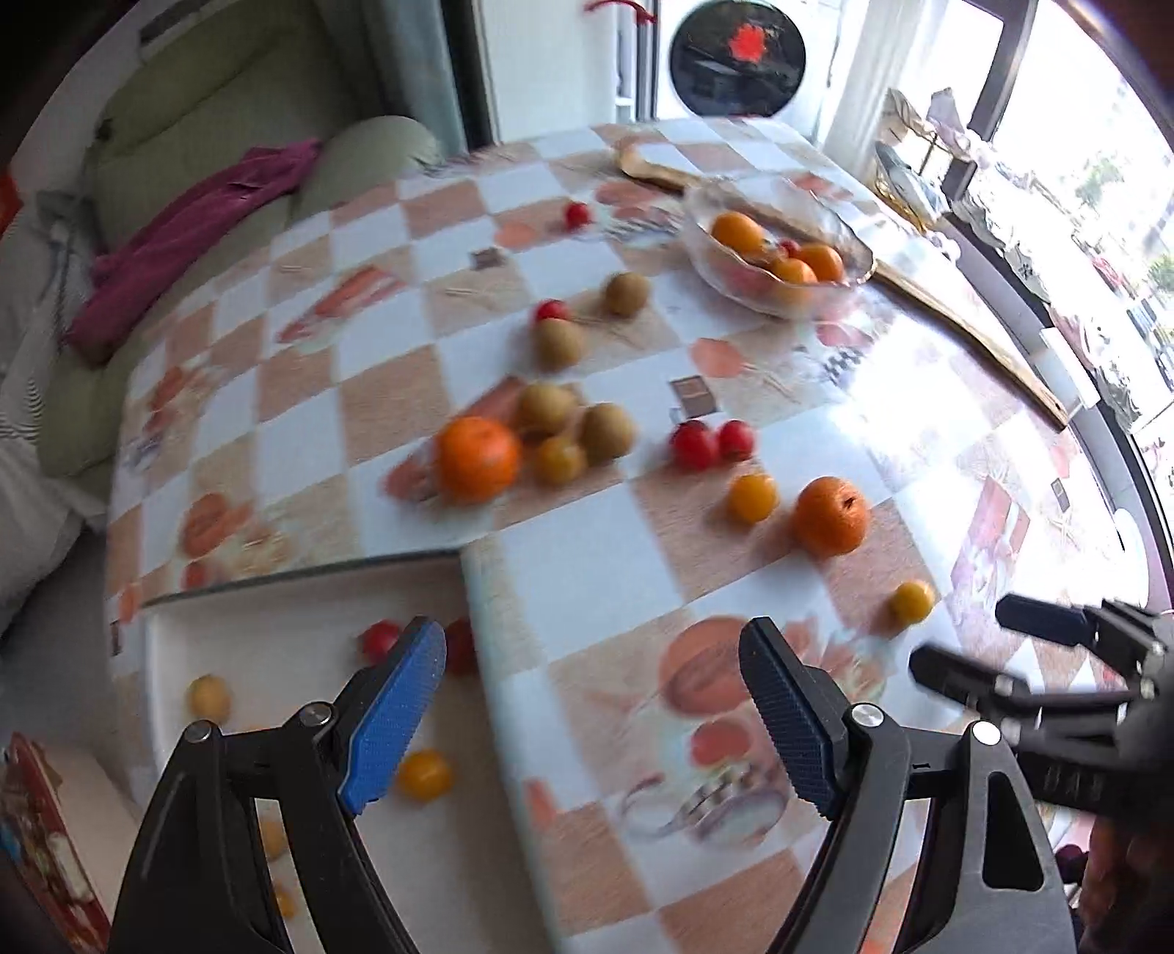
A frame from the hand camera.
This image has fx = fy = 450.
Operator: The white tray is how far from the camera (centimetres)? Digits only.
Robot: 13.9
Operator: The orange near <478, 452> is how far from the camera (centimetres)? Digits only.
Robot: 18.3
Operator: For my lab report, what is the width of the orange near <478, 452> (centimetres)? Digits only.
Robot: 3.6
